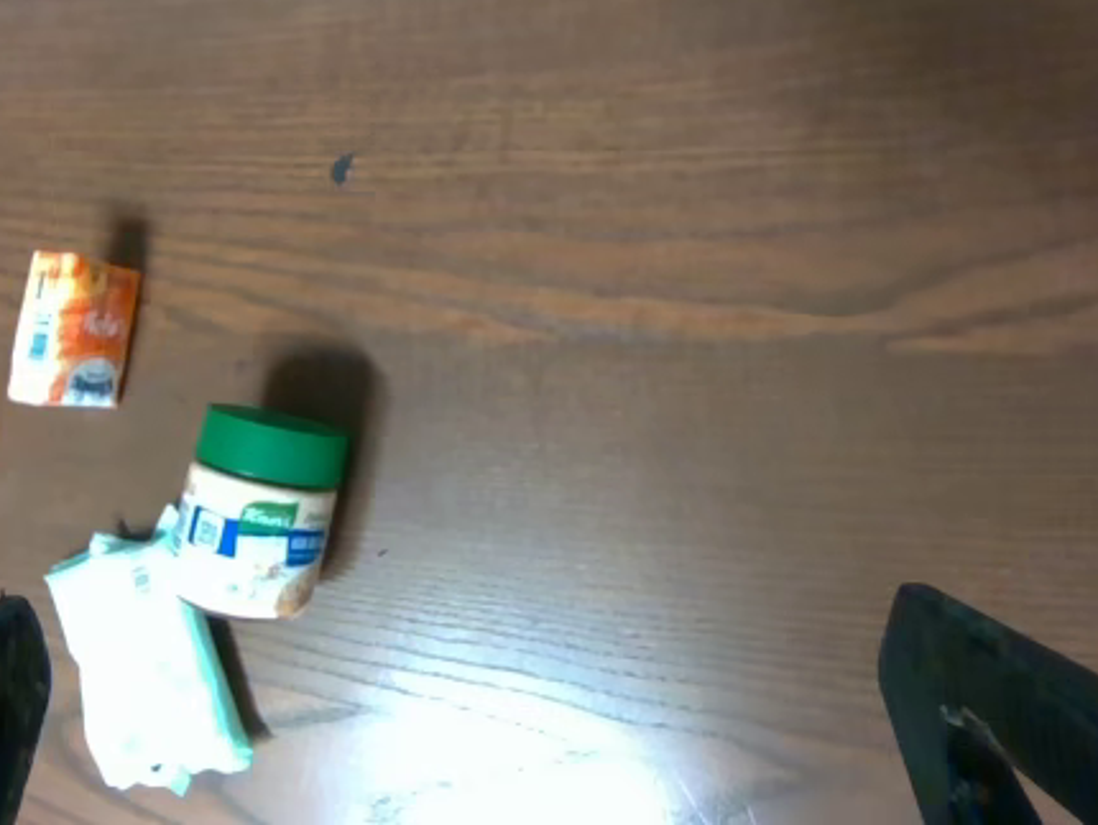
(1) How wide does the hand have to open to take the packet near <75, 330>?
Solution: 0.052 m
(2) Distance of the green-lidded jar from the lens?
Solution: 0.350 m
